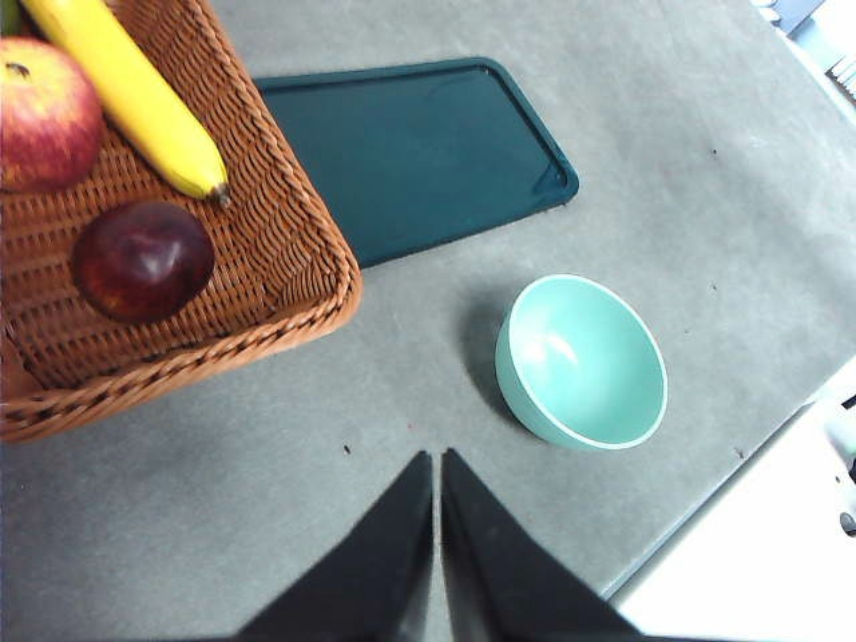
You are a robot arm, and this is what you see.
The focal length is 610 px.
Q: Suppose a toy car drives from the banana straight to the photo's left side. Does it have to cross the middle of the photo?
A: no
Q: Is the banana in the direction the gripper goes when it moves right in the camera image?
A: no
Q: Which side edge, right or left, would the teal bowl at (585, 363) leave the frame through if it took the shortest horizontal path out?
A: right
